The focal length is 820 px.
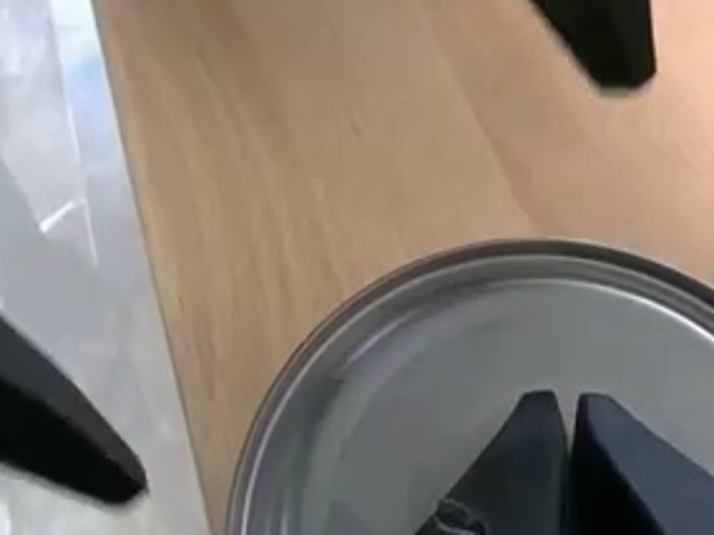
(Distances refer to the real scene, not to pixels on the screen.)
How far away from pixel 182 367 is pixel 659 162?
120 millimetres

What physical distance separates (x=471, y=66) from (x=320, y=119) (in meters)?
0.04

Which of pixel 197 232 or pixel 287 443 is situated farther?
pixel 197 232

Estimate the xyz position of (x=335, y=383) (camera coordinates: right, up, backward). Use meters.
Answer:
(-0.002, -0.016, -0.112)

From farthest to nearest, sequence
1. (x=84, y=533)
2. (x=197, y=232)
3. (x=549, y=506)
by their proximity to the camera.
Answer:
(x=84, y=533), (x=197, y=232), (x=549, y=506)

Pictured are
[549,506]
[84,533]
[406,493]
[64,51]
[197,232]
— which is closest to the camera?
[549,506]

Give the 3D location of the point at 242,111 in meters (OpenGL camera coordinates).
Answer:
(-0.026, 0.036, -0.202)

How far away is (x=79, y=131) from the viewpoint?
0.39 metres

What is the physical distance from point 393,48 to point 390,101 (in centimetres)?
1.8

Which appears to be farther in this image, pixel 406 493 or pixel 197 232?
pixel 197 232

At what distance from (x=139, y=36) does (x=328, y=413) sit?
0.447 feet

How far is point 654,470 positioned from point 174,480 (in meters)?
0.25

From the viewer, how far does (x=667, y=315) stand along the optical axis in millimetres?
112

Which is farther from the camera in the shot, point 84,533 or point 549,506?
point 84,533

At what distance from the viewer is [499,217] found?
0.19 metres

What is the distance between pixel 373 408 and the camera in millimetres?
110

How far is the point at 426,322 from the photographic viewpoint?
0.12m

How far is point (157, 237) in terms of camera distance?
7.24 inches

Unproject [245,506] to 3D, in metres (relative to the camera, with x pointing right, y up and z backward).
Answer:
(-0.014, -0.030, -0.106)

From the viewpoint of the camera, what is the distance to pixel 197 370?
0.17 meters

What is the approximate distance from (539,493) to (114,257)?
304 mm

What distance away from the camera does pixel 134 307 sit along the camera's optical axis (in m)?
0.34

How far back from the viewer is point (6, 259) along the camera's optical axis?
0.36 m
